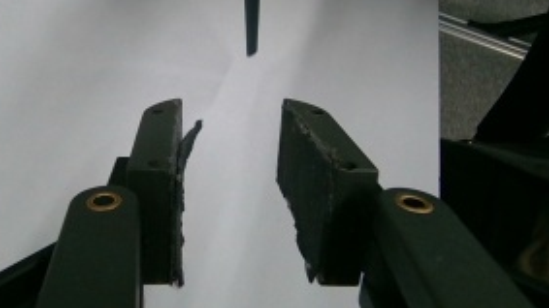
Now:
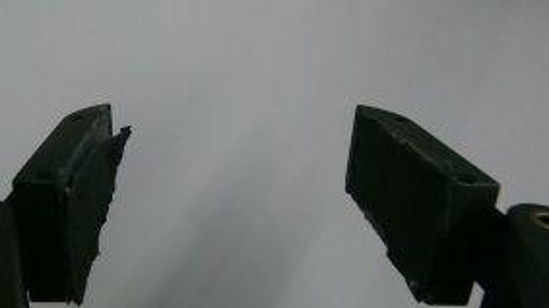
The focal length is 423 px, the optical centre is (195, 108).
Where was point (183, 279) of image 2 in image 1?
out of view
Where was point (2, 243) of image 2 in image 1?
on the gripper
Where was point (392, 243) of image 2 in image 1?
on the gripper
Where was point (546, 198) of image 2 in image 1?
hidden
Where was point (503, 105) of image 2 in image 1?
hidden
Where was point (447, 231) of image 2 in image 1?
on the gripper
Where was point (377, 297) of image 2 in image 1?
out of view
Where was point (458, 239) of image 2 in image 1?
on the gripper
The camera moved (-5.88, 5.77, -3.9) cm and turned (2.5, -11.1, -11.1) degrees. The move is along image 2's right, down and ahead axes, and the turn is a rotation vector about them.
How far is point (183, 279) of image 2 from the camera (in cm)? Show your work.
In image 1: out of view, so can't triangulate
Estimated depth ~ 16.2 cm
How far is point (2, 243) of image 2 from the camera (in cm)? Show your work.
In image 1: it moves with the camera, so can't triangulate
Estimated depth ~ 6.2 cm
